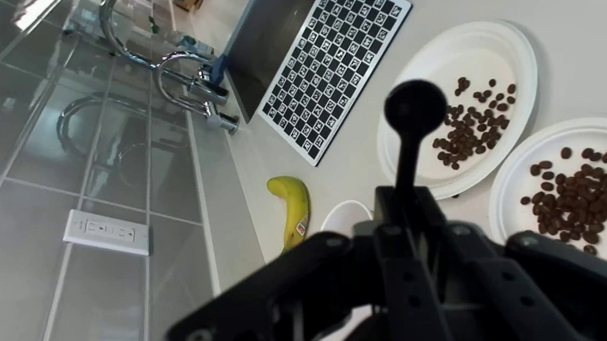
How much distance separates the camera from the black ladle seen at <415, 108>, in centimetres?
I'd estimate 14 centimeters.
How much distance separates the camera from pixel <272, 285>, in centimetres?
I'd estimate 10 centimeters.
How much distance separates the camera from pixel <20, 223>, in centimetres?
I'd estimate 56 centimeters.
